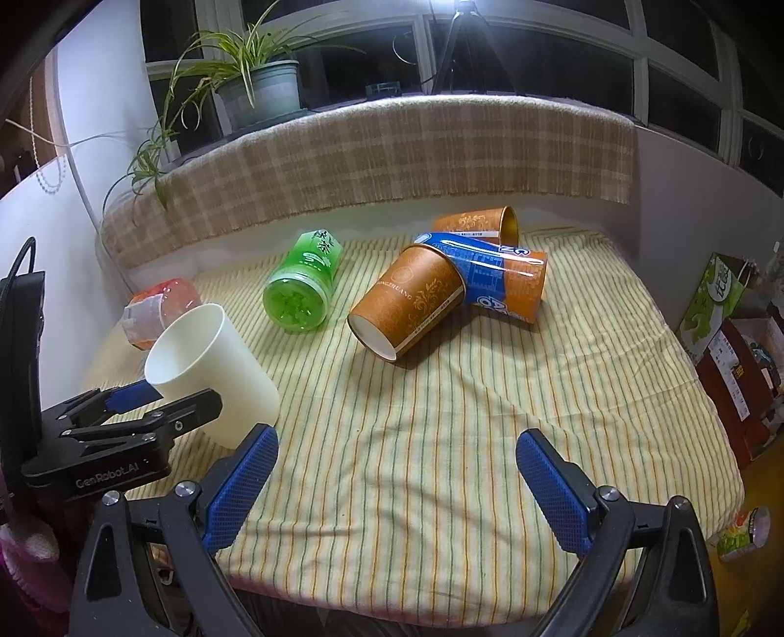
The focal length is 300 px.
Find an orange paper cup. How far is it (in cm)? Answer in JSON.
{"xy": [420, 288], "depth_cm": 22.9}
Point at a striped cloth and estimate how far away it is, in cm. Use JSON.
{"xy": [396, 505], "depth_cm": 17.1}
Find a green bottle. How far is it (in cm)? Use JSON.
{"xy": [298, 290], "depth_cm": 26.1}
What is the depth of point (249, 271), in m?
0.412
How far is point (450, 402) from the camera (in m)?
0.218
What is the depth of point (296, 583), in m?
0.136
